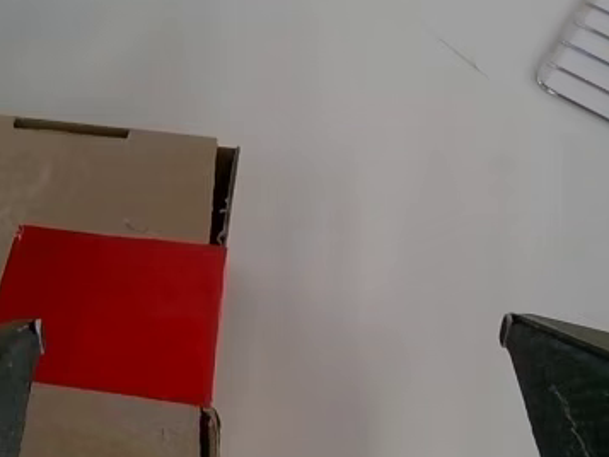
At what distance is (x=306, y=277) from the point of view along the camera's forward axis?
0.245 m

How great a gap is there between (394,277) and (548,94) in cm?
15.0

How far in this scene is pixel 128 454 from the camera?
5.35 inches

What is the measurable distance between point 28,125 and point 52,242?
1.95 inches

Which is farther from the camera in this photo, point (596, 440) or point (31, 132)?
point (31, 132)

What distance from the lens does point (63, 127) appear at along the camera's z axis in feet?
0.652

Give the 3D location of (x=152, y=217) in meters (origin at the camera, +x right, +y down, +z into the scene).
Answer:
(-0.041, -0.003, 0.180)

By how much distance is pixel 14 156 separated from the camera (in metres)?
0.187

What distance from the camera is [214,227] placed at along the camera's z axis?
0.608ft

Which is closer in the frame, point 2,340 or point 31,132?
point 2,340

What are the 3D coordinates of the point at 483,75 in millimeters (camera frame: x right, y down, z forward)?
(86, -74, 344)

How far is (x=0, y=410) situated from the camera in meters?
0.081

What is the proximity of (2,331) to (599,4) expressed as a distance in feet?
1.292

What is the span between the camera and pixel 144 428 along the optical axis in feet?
0.459

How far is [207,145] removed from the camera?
20.1cm

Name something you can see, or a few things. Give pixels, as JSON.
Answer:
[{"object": "red tape", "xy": [111, 311]}]
